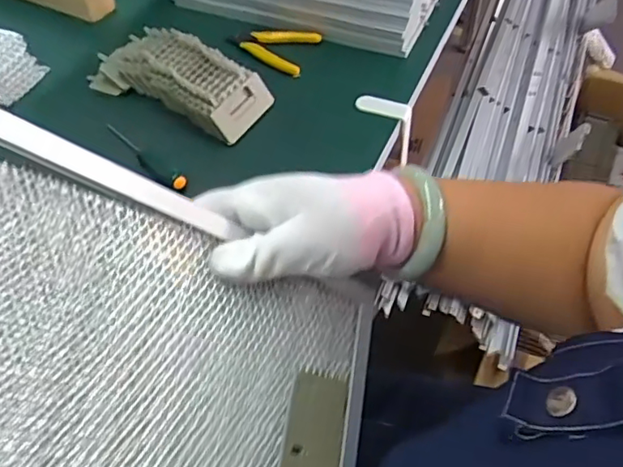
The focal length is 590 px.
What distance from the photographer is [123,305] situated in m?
0.283

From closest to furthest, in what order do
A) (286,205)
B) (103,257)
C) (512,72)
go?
(103,257) → (286,205) → (512,72)

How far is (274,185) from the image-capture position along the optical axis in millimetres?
323

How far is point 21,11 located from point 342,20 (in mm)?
463

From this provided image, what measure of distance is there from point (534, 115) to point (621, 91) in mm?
247

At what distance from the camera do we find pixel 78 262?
0.903ft

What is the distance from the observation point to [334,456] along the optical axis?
33.9 cm

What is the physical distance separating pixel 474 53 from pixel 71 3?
1.943 feet

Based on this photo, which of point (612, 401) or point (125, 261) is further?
point (125, 261)

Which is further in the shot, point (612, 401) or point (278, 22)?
point (278, 22)

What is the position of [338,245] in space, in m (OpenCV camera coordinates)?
(0.014, 0.006, 0.316)

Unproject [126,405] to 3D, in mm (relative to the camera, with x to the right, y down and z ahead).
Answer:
(-86, 80, 279)

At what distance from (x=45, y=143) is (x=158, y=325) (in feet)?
0.328

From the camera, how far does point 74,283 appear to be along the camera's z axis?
275 mm

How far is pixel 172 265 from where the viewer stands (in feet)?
0.974

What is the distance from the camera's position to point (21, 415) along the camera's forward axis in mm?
257

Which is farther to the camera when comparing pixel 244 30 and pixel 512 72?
pixel 512 72

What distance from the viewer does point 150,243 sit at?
290 millimetres

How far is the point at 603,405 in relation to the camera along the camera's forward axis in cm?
23.7

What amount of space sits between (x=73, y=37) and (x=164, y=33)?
0.597 ft

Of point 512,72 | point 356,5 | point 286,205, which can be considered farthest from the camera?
point 512,72

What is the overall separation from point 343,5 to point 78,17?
37.0cm

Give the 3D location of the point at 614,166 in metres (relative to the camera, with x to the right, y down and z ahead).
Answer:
(0.534, -0.119, 1.014)
